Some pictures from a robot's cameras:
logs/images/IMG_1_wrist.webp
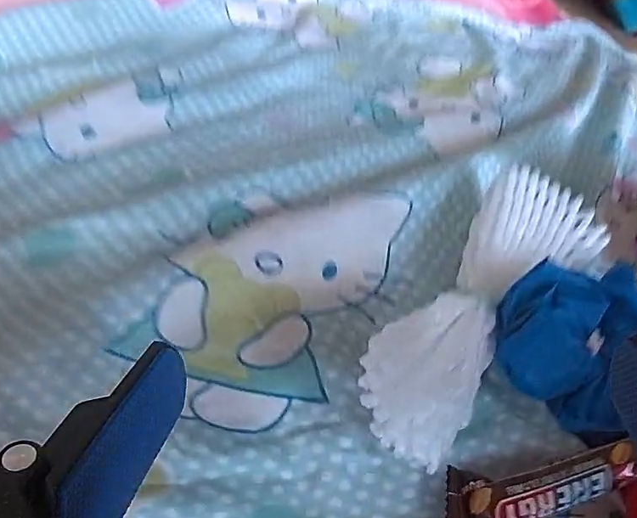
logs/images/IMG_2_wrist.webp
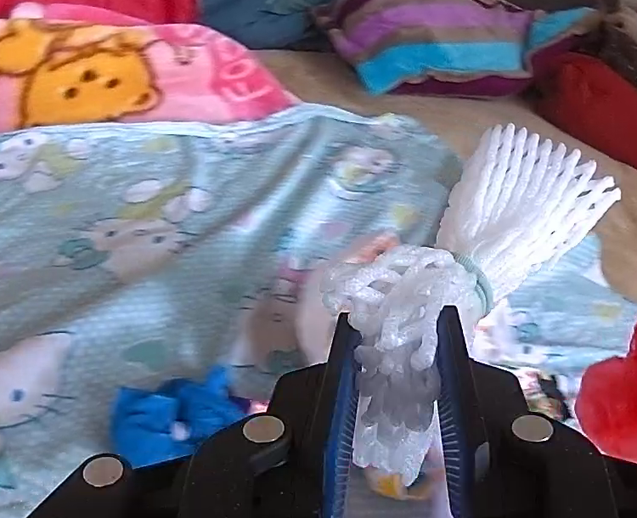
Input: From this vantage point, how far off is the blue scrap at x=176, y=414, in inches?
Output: About 9.4in from the camera.
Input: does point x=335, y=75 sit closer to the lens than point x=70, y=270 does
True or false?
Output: False
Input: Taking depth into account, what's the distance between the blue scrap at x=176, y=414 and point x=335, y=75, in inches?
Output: 26.0in
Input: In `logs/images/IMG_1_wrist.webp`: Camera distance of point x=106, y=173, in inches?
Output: That's 8.4in.
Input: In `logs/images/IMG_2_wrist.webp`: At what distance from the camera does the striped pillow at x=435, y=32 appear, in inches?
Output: Around 28.5in.
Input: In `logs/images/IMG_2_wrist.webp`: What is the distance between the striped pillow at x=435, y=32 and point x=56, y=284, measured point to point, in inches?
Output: About 25.5in, straight-line.
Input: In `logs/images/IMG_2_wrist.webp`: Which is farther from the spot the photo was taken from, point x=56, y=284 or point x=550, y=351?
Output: Point x=550, y=351, by depth.
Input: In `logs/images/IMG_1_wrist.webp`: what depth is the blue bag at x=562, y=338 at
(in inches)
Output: I'd say 6.5in.
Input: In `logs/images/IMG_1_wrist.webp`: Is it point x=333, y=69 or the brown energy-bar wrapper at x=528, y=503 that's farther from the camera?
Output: Point x=333, y=69, it's more distant.
